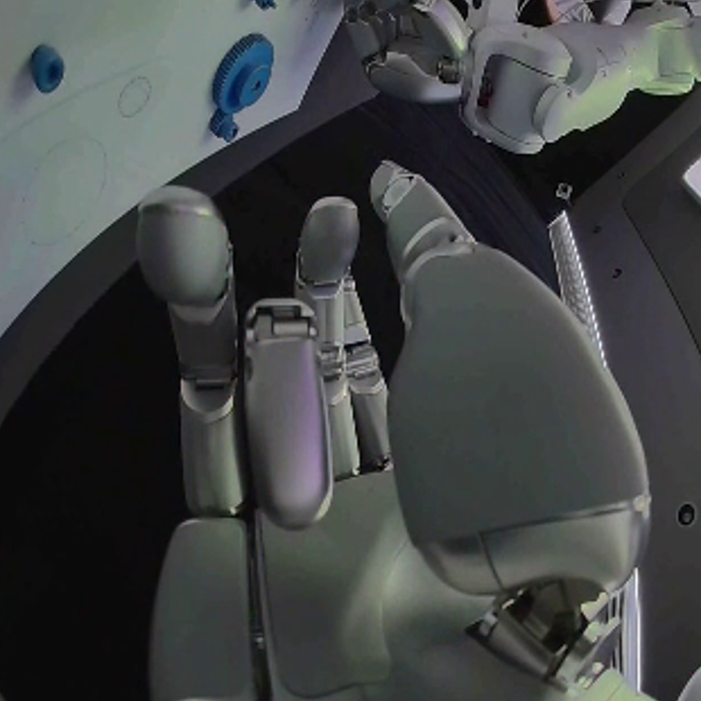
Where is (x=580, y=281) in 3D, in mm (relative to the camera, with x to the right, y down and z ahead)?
(1630, -354, 1725)

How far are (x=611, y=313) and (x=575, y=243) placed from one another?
749mm

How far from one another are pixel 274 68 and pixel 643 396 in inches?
69.01

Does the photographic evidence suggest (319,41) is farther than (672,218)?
No

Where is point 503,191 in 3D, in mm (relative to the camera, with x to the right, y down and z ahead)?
(1143, -960, 1952)

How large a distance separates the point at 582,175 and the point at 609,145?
1.121 feet

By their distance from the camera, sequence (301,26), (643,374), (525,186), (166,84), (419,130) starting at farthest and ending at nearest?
(525,186)
(419,130)
(643,374)
(301,26)
(166,84)

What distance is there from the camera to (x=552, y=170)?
1.997 meters

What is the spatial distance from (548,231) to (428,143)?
1.434 m

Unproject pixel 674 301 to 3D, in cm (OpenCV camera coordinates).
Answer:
(170.9, -13.4, 99.4)

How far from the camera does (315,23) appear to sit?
0.235 meters

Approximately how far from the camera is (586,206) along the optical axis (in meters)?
1.878

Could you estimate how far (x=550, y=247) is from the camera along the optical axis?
2.121 m

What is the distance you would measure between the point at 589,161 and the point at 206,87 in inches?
114.14

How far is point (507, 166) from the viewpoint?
7.091ft

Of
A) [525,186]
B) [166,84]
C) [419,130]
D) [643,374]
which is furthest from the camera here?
[525,186]

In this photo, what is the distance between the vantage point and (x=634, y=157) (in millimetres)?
1535

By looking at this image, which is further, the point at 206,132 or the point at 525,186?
the point at 525,186

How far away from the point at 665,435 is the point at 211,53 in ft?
5.669

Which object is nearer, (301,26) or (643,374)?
(301,26)

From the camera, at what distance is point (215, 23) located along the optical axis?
0.147 metres

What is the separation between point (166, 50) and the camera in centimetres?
13.2

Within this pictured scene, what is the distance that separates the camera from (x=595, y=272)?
158.8cm
